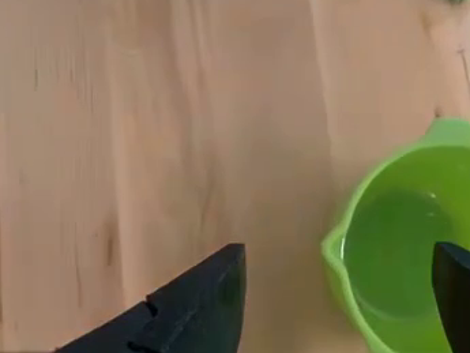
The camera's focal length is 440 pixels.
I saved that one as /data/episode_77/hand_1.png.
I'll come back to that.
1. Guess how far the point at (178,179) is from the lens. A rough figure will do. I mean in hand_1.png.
Approx. 189 mm.
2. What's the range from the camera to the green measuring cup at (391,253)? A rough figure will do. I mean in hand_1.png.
Approx. 182 mm.
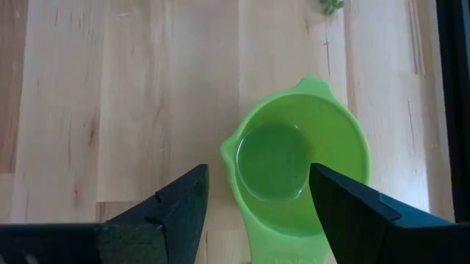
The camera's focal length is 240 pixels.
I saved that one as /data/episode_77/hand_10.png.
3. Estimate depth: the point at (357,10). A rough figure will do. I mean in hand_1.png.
Approx. 203 mm.
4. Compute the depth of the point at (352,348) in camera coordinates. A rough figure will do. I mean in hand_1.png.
Approx. 177 mm.
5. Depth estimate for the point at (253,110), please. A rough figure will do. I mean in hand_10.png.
Approx. 121 mm.
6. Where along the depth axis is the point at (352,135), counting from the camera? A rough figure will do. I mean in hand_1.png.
Approx. 192 mm.
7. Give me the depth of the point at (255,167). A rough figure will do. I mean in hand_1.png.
Approx. 190 mm.
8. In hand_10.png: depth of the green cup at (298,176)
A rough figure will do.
Approx. 170 mm.
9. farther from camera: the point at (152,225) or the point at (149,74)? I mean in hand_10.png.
The point at (149,74).
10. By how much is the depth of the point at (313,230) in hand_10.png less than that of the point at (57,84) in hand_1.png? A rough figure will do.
67 mm.
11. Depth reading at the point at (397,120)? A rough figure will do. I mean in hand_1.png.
Approx. 194 mm.
